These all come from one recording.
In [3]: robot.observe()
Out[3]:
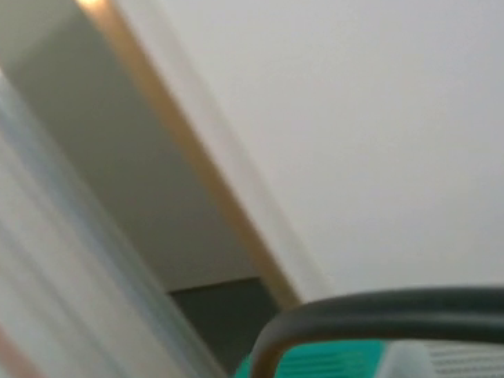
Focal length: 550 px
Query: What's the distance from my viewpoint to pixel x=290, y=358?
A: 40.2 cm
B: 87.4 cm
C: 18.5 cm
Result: B
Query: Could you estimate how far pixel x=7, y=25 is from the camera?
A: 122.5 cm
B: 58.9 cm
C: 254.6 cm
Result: C
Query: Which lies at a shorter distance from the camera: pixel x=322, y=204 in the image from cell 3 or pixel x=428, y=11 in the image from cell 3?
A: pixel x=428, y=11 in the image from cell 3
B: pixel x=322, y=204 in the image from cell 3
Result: A
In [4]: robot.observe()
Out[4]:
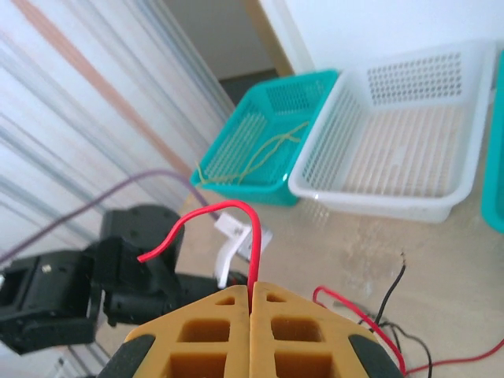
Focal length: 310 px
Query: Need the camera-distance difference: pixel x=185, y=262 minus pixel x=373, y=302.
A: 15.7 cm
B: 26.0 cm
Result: B
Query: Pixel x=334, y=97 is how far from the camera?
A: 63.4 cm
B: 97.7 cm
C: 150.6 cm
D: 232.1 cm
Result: A
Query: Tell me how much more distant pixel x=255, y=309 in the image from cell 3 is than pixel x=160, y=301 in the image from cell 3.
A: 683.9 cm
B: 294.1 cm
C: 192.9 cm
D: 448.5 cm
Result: C
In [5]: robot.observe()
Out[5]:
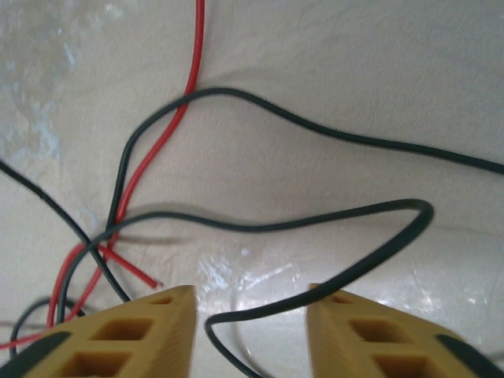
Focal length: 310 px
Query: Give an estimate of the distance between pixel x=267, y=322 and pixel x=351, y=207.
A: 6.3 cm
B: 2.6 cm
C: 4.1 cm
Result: A
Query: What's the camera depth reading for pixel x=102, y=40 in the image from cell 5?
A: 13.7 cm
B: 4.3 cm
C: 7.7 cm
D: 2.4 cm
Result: A
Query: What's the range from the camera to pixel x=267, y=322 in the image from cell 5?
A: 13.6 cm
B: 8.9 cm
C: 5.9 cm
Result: A
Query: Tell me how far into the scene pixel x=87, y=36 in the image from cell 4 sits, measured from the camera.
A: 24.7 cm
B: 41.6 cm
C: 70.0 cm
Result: C
